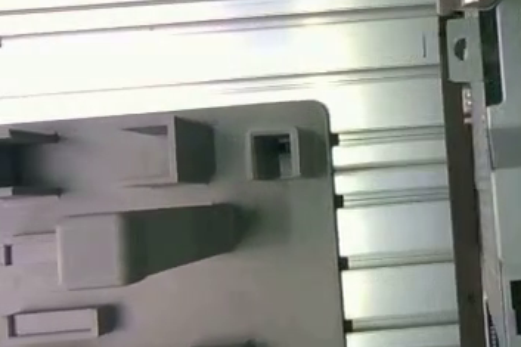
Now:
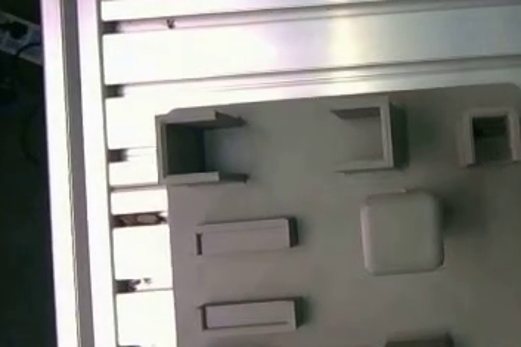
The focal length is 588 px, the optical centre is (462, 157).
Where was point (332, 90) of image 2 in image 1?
[140, 108]
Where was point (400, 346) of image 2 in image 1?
out of view
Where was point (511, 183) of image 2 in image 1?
[311, 197]
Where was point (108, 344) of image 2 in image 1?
out of view
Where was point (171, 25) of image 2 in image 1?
out of view
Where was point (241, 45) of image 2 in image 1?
[61, 64]
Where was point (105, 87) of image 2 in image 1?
out of view
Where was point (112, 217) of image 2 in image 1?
out of view
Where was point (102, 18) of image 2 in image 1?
out of view
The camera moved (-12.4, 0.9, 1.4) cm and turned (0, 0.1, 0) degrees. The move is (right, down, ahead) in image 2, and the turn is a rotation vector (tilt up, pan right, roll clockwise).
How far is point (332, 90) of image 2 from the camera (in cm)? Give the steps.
In image 1: (140, 108)
Lens distortion: small
Without the rotation = (140, 108) rotated by (0, -0.1, 0) degrees = (139, 108)
Shift in x = 139 - 332 = -193 px
Pixels from centre = 139 - 462 = -323 px
Depth = (focal length * move right - pixels from centre * move ahead) / shift = (588 * (-12.4) - (-323) * 1.4) / (-193) = (-7291.2 - (-452.2)) / (-193) = -6839 / (-193) = 35.4 cm
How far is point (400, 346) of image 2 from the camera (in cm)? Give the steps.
In image 1: out of view, so can't triangulate
Depth by eye ≈ 33.4 cm
